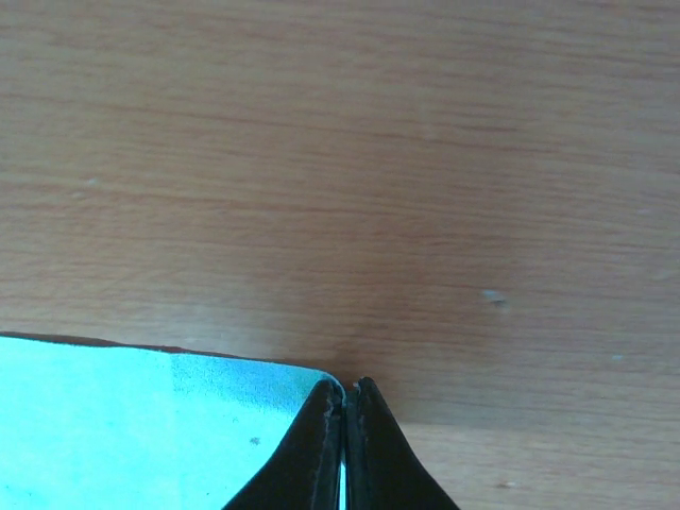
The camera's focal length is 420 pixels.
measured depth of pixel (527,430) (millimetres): 96
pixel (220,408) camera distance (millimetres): 100
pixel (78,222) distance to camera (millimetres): 92
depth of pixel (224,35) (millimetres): 82
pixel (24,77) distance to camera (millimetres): 86
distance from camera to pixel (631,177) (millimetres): 84
